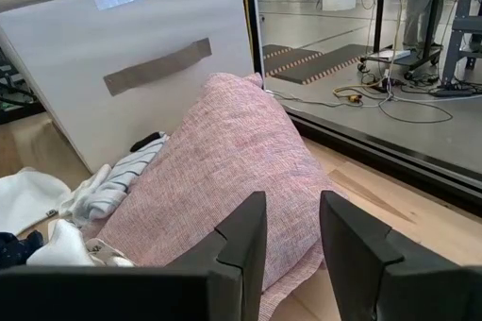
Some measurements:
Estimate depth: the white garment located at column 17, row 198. 35.0 cm
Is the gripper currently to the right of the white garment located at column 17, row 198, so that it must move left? Yep
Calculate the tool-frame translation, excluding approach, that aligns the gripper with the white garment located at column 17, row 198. 29.1 cm to the left, then 11.8 cm down
